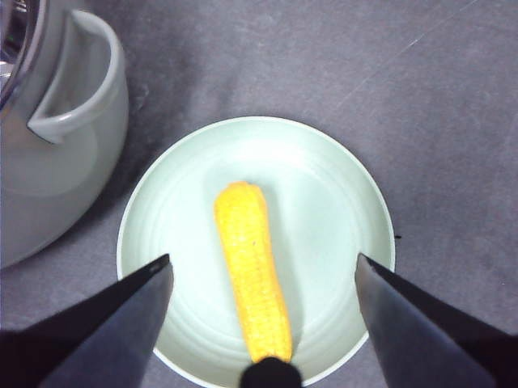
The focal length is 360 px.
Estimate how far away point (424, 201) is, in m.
0.299
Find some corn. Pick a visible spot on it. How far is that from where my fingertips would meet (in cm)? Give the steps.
Where the fingertips would meet: at (265, 263), depth: about 13.4 cm
Corn: at (239, 206), depth: about 25.7 cm
Forward = object depth - fingertip depth = 25.7 - 13.4 = 12.3 cm
Right of the fingertips: about -1.8 cm
Down from the fingertips: about -1.6 cm
Total distance = sqrt(forward^2 + right^2 + down^2) = sqrt(12.3^2 + (-1.8)^2 + (-1.6)^2) = 12.5 cm
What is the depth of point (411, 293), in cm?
10.1
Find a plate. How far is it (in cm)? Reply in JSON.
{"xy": [328, 213], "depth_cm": 29.2}
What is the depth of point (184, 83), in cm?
33.1
